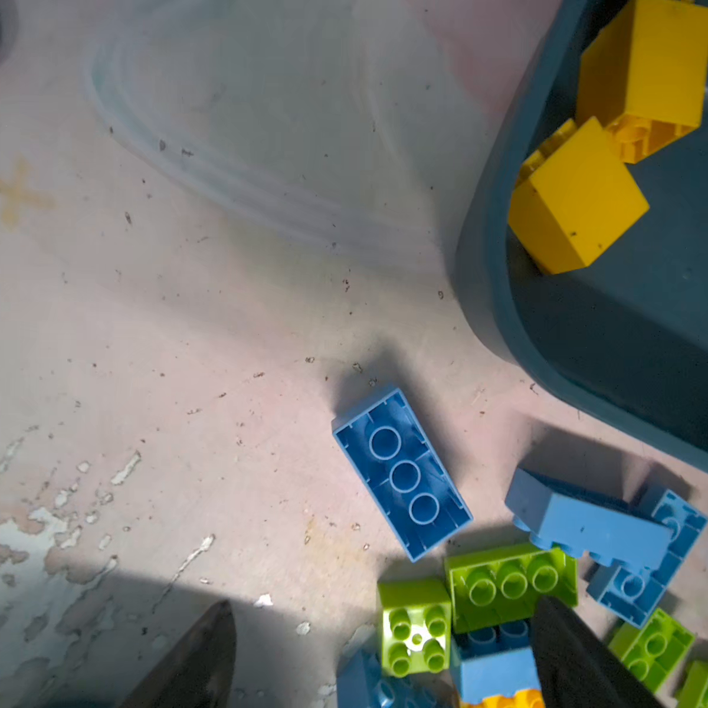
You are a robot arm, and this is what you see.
the lime green brick at <501, 579> L/R = right
the yellow brick at <643, 67> height off gripper centerline, wrist view (mm; positive means up) = +119
fingertips to the blue brick at <380, 433> (mm) = 82
